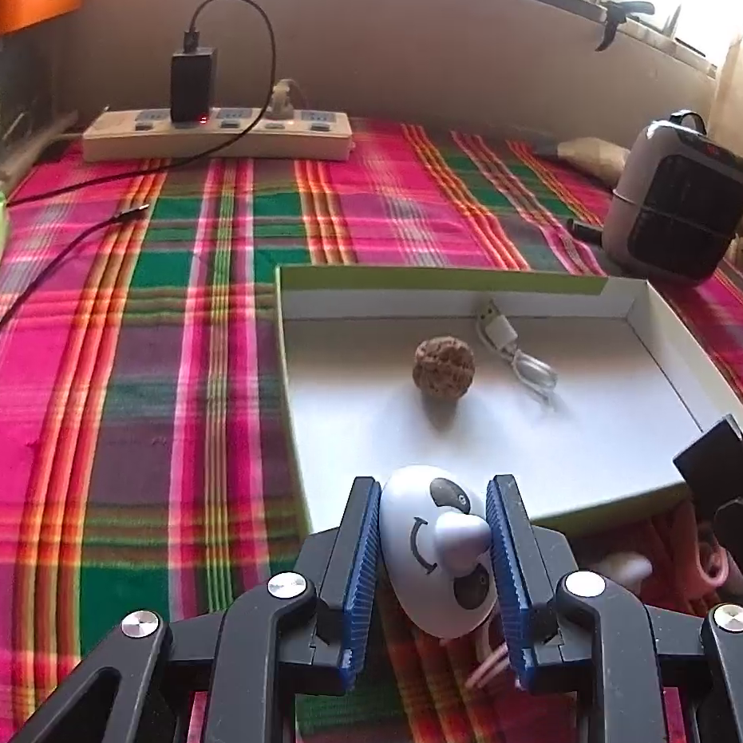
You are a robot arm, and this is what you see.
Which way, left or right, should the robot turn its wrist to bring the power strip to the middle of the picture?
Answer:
left
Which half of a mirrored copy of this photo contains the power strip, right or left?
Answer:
right
